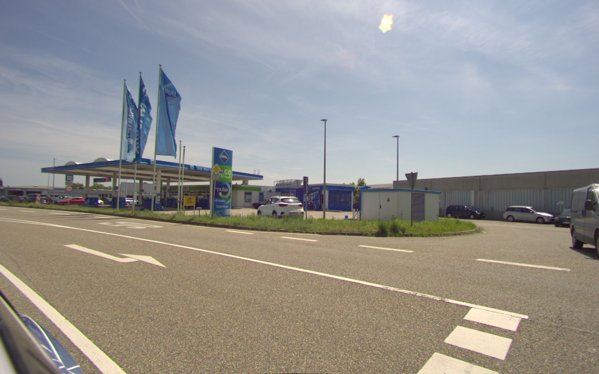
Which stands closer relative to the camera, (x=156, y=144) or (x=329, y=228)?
(x=329, y=228)

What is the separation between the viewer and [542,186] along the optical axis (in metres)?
29.4

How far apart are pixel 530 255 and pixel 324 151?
12.6 m

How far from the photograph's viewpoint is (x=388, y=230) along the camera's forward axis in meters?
12.2

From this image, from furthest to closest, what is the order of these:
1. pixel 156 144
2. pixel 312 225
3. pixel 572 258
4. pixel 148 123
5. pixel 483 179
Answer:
pixel 483 179, pixel 148 123, pixel 156 144, pixel 312 225, pixel 572 258

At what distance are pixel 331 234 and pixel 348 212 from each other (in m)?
35.2

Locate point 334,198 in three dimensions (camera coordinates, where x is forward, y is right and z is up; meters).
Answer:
(45.27, 5.77, -1.77)

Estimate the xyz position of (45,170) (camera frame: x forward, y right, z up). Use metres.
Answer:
(46.76, -37.50, 2.26)

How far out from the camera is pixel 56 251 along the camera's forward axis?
324 inches

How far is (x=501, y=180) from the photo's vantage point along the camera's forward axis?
1275 inches

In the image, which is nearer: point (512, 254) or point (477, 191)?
point (512, 254)

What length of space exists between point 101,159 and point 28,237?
31.4 meters

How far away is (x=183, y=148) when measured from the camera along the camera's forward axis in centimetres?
1918

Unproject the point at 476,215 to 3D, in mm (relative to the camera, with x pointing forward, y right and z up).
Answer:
(32103, 18775, -2997)

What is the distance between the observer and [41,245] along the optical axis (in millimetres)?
9074

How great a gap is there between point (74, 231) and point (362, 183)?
41.8 m

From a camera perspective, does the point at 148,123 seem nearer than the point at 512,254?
No

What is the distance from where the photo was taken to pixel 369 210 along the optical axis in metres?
18.1

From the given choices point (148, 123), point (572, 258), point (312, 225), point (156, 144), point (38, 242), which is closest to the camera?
point (572, 258)

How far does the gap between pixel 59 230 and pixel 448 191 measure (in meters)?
37.4

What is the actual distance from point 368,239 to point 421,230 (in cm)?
312

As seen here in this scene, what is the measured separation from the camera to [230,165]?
17.3m

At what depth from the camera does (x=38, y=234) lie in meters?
11.8
